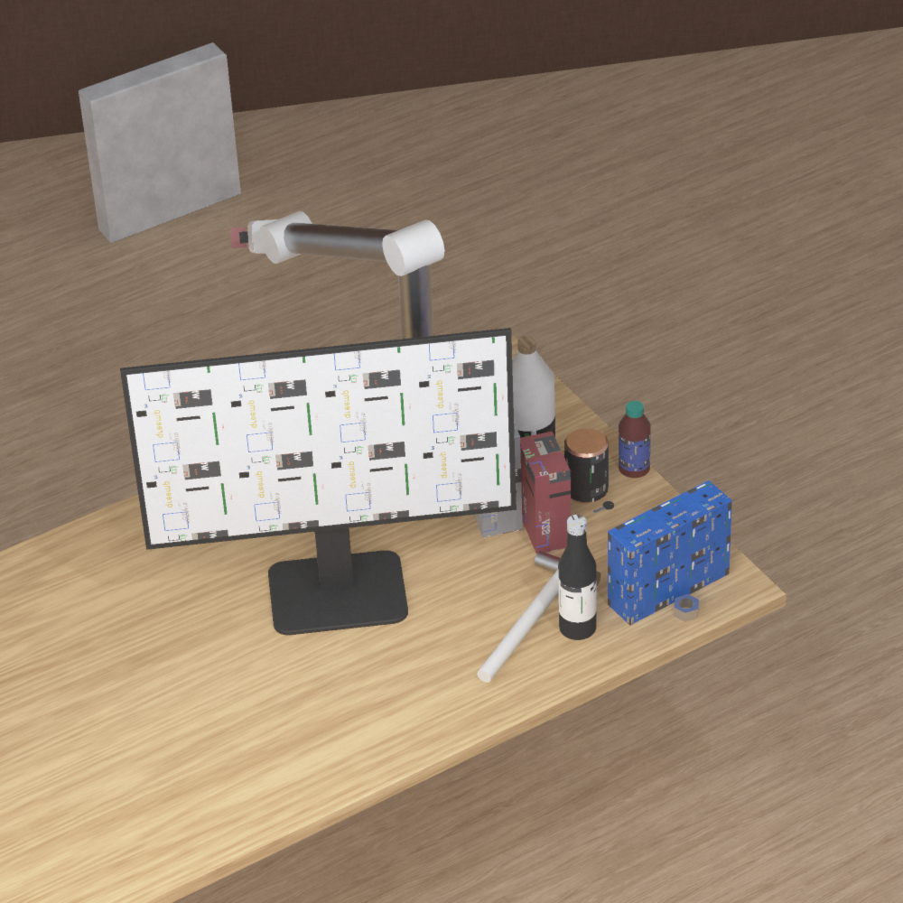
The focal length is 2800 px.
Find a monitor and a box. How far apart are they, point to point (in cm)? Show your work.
Monitor: at (324, 458), depth: about 438.6 cm
Box: at (668, 552), depth: about 445.7 cm
Offset across the image: about 56.5 cm
Depth offset = 445.7 - 438.6 = 7.1 cm
Distance = sqrt(offset across the image^2 + depth offset^2) = sqrt(56.5^2 + 7.1^2) = 56.9 cm
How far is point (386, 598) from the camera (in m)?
4.560
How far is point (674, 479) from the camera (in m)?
5.878
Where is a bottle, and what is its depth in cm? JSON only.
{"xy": [634, 442], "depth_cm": 472.3}
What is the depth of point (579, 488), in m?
4.708
